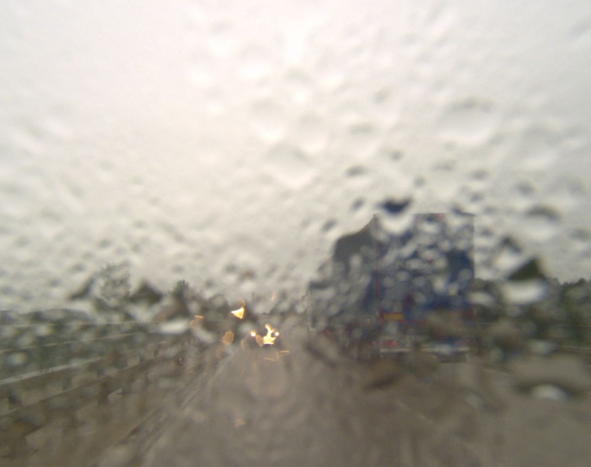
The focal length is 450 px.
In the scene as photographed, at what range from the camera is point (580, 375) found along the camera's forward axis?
10.9m

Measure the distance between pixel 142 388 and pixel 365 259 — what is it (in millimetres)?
6971

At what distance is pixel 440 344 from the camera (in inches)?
408

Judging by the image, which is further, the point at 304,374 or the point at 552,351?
the point at 304,374

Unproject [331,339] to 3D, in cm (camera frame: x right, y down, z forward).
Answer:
(157, 489, 2044)

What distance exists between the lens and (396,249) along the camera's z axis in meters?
10.5

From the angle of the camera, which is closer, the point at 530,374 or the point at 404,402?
the point at 404,402

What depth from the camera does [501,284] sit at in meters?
10.6

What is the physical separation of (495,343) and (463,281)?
661 cm

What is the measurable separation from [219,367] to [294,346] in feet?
35.2

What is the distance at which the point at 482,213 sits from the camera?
10.8m

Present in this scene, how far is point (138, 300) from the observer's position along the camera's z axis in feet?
109

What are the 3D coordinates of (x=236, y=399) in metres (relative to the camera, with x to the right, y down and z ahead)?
(-1.21, 3.32, 8.65)

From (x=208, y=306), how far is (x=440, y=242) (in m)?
57.1

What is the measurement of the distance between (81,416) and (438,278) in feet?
26.1

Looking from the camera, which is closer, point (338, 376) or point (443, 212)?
point (443, 212)

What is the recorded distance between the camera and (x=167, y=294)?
5253 centimetres

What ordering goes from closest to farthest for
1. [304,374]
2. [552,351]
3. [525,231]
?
1. [525,231]
2. [552,351]
3. [304,374]

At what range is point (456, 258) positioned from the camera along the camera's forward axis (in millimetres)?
10597

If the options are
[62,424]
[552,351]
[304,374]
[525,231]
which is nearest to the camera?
[62,424]

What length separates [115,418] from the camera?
671cm

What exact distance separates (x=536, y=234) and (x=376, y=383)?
4.69 meters

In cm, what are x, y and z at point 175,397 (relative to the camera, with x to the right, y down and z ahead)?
(-246, 330, 860)
